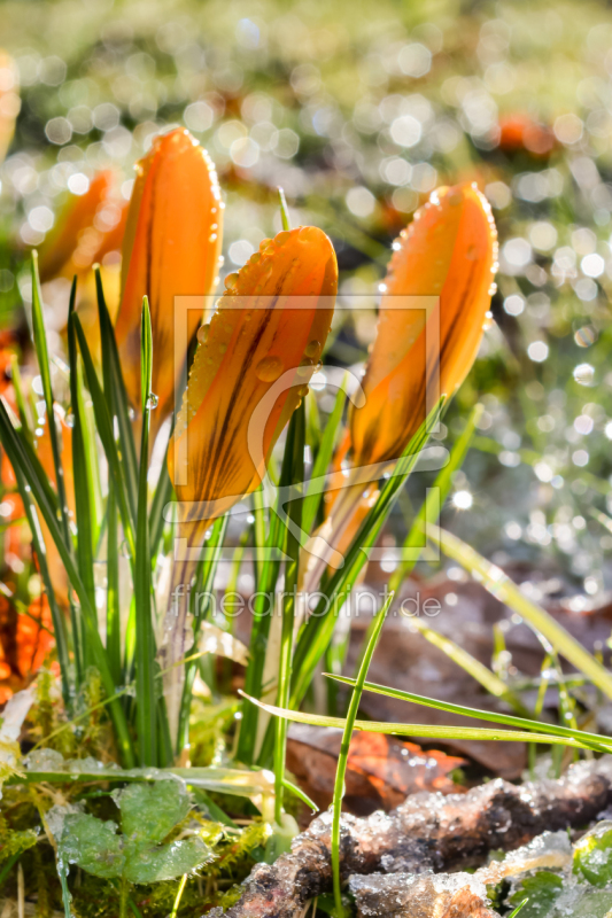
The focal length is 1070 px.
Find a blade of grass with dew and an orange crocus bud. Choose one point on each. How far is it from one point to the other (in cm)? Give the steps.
Blade of grass with dew: at (145, 565), depth ~ 18.0 cm
Orange crocus bud: at (243, 395), depth ~ 16.5 cm
Difference in the image plane ~ 3.3 cm
Depth difference = 18.0 - 16.5 = 1.5 cm
Straight-line distance = sqrt(difference in the image plane**2 + depth difference**2) = sqrt(3.3**2 + 1.5**2) = 3.6 cm
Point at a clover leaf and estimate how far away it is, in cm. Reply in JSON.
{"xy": [136, 837], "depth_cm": 17.9}
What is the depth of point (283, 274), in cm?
15.8
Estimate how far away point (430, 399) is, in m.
0.184
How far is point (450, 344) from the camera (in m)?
0.181
